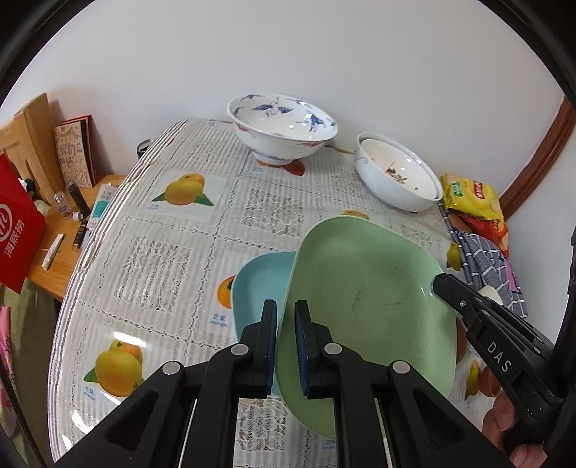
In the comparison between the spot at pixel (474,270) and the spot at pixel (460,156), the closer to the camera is the spot at pixel (474,270).
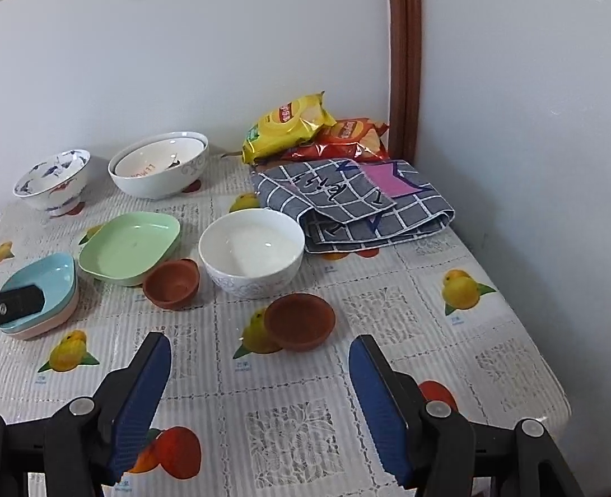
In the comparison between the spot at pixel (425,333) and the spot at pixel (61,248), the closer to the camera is the spot at pixel (425,333).
